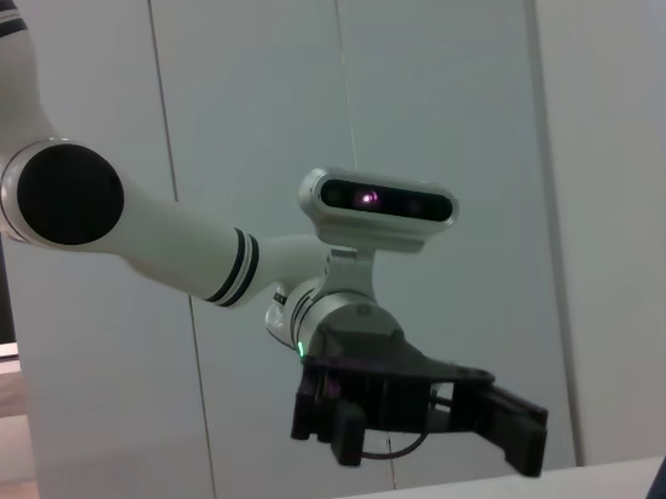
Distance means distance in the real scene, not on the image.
How far is it from pixel 611,330 over to pixel 345,481?
Looks like 0.61 m.
How far is it from pixel 206,188 over to pixel 525,185?
Looks like 0.63 m.
How far is it from pixel 426,469 over to pixel 267,136?
Looks like 0.74 m.
